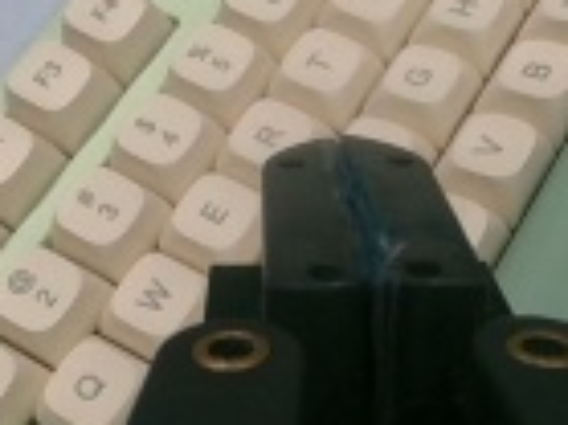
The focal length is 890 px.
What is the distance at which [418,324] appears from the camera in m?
0.082

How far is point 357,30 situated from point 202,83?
0.108 ft

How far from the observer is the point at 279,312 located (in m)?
0.084

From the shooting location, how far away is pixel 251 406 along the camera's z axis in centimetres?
6.9

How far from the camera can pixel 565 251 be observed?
5.73 inches

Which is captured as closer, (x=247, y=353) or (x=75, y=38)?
(x=247, y=353)

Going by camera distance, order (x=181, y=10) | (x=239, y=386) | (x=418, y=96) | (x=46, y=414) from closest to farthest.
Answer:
(x=239, y=386)
(x=46, y=414)
(x=418, y=96)
(x=181, y=10)

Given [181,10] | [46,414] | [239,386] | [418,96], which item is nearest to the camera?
[239,386]

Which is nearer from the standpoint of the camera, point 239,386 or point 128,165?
point 239,386

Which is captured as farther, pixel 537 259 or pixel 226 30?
pixel 226 30

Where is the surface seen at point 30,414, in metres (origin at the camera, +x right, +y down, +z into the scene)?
(-0.043, 0.035, 0.149)

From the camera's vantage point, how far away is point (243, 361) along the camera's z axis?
0.249 ft

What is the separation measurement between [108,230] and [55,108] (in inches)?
1.20

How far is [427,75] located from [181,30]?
54 mm

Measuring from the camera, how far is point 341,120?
0.562 feet

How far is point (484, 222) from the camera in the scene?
0.148 metres

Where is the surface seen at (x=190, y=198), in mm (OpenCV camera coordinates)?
(-17, -2, 162)

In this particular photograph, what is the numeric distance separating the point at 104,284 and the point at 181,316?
18mm

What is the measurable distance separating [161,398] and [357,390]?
0.073ft

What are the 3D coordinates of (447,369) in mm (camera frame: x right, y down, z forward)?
(15, 15, 83)

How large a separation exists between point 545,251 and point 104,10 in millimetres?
101

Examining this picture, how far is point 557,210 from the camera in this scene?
0.150 m

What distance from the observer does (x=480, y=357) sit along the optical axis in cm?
7.5
